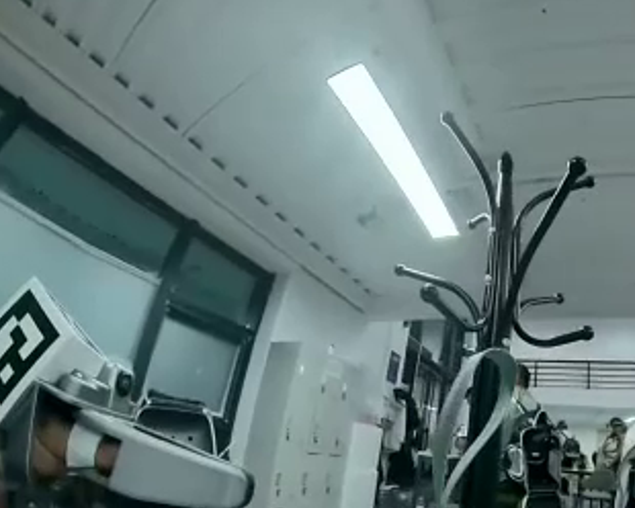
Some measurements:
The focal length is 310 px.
Depth of the spot at pixel column 267, row 111 from the viewer in cm? Roughly 216 centimetres
Can you tell how far the spot at pixel column 459, row 177 is from the camera in cm? Roughly 196 centimetres
Which one is deeper in the image, the spot at pixel column 531, row 242 or the spot at pixel column 369, row 488? The spot at pixel column 369, row 488
Along the viewing direction, how far away is the spot at pixel column 177, row 209 in cm? Roughly 295 centimetres
Which one is closer to the lens, the spot at pixel column 228, row 293 or the spot at pixel column 308, row 439, in this image? The spot at pixel column 308, row 439
